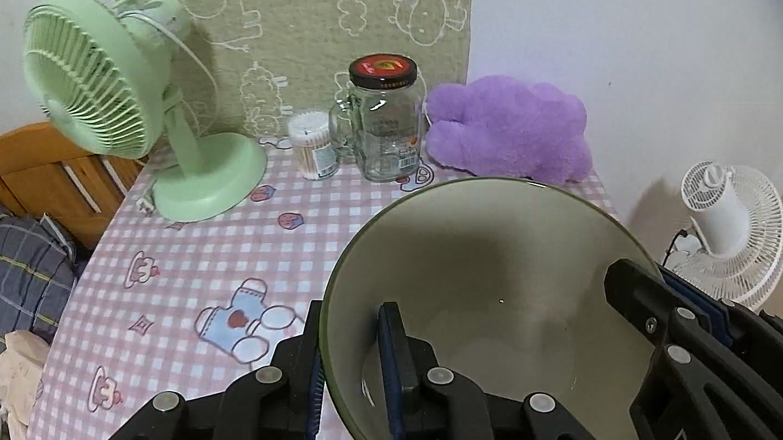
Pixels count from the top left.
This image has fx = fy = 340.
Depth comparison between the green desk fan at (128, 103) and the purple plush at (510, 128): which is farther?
purple plush
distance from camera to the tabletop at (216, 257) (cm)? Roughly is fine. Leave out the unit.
36
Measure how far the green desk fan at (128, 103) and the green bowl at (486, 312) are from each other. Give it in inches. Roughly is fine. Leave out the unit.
12
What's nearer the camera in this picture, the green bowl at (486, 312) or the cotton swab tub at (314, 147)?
green bowl
